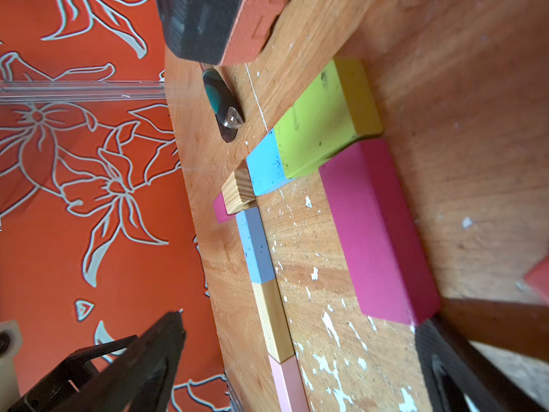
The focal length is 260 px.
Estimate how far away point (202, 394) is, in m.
0.64
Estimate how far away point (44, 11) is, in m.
0.45
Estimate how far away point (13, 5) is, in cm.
42.6
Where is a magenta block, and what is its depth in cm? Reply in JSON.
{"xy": [393, 281], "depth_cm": 8.7}
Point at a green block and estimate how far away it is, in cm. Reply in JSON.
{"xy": [332, 116], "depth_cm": 10.0}
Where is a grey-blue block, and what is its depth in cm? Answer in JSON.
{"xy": [249, 221], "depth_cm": 22.6}
